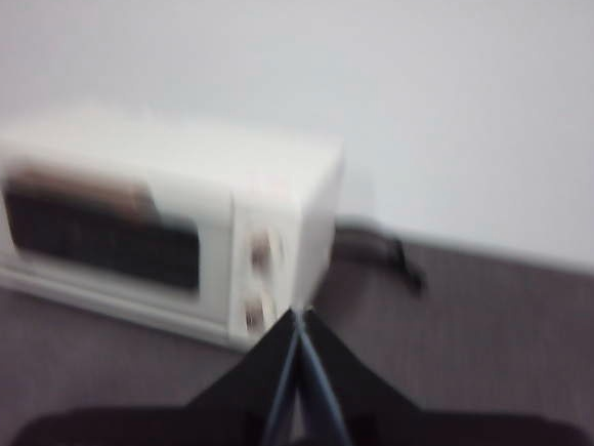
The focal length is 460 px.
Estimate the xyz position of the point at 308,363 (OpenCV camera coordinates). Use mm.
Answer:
(3, 34, 110)

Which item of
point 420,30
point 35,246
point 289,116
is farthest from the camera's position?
point 289,116

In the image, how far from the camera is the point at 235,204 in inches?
16.48

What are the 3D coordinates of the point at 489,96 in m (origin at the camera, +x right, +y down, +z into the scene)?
(0.288, -0.189, 0.696)

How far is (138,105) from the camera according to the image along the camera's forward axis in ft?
2.74

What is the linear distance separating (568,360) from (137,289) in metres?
0.52

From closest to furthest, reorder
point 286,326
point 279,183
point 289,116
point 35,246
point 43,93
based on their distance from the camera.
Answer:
point 286,326 → point 279,183 → point 35,246 → point 289,116 → point 43,93

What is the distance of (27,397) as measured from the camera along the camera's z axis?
434 mm

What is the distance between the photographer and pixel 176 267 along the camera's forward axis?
47.2 centimetres

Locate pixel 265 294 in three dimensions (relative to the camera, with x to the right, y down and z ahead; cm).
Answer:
(-3.0, 7.0, 44.9)

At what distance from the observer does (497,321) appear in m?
0.62

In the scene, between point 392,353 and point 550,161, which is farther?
point 550,161

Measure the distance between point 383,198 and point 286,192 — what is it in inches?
16.66

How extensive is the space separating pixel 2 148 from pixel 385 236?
22.57 inches

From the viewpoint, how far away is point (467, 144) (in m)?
0.73

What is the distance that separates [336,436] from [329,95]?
0.72 metres

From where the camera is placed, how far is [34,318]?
20.89 inches

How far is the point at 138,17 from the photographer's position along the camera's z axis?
2.522ft

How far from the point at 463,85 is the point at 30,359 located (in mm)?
666

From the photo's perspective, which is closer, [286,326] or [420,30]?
[286,326]

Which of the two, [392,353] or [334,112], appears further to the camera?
[334,112]

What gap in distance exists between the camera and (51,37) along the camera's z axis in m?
0.82

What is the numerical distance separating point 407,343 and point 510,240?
0.34 m
